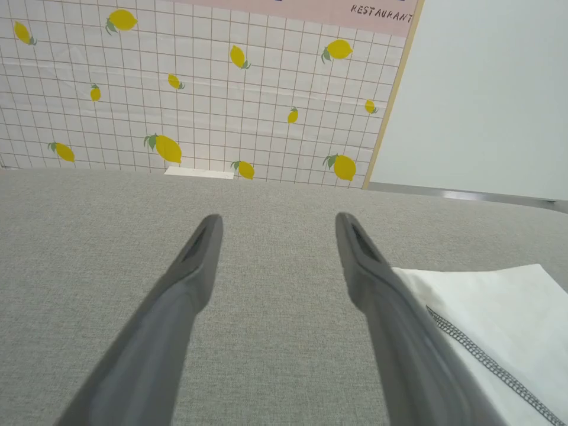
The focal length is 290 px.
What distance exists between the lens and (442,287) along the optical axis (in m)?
0.302

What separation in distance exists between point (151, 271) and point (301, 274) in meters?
0.145

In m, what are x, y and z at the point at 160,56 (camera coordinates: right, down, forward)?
(-0.349, -0.442, 0.776)

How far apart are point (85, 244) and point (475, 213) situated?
0.551 metres

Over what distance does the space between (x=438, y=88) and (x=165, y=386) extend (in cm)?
125.2

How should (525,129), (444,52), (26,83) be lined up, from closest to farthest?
(26,83) < (444,52) < (525,129)

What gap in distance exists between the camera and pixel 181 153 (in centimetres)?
93.8

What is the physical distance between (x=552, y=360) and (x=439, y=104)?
105.5 centimetres

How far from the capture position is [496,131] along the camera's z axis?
1.165 metres

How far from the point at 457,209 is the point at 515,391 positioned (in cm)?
32.0

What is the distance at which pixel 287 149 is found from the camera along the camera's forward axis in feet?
3.140

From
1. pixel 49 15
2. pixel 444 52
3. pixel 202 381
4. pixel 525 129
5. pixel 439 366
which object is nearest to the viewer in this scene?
pixel 439 366

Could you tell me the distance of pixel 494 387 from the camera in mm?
223

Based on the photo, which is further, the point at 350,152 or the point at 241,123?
the point at 350,152

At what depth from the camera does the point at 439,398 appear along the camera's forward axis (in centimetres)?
5.7

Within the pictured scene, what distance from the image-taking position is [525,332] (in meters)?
0.269

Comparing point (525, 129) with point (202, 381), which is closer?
point (202, 381)

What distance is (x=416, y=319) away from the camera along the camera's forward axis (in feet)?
0.232

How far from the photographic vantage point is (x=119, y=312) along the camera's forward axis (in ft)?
0.751

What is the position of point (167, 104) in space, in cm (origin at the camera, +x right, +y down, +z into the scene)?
(-35.6, -33.1, 84.8)

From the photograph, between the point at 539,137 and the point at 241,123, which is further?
the point at 539,137

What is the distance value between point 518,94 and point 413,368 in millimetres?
1421

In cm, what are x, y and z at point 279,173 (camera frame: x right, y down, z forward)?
(-1.8, -14.0, 100.0)
